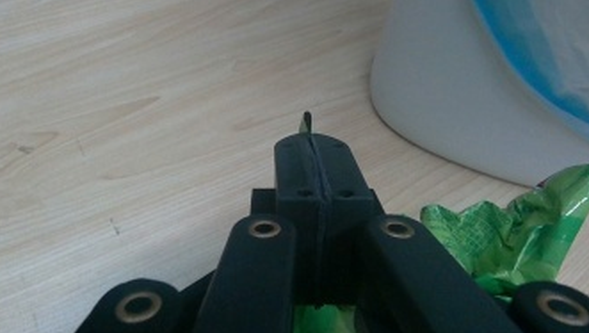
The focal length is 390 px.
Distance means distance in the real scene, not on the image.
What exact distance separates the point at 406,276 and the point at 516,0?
6.45 inches

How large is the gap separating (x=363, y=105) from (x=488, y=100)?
0.10 metres

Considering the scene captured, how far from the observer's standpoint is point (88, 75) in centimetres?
28.3

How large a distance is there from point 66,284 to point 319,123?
18.7 cm

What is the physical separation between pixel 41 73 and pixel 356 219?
292 mm

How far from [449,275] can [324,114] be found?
0.23 metres

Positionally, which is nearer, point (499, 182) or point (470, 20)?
point (470, 20)

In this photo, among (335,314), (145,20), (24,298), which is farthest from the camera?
(145,20)

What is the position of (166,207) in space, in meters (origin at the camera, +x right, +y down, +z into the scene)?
(-0.077, 0.024, 0.228)

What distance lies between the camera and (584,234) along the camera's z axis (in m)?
0.26

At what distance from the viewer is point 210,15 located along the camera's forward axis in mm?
343

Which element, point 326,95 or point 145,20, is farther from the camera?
point 145,20

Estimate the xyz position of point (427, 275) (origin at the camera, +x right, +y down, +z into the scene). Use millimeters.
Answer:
(21, 17, 64)

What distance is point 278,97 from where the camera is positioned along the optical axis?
0.29 m

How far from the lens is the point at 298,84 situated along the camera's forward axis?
304 millimetres

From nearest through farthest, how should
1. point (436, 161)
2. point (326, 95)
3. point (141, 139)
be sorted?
1. point (141, 139)
2. point (436, 161)
3. point (326, 95)

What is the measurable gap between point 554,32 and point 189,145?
0.680ft

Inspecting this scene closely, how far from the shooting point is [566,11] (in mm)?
164

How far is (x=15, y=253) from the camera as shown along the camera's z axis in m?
0.20

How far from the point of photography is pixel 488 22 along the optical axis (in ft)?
0.62

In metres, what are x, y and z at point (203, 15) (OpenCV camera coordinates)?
(-0.083, -0.137, 0.342)

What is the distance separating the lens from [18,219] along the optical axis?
0.21 meters

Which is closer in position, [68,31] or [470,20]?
[470,20]
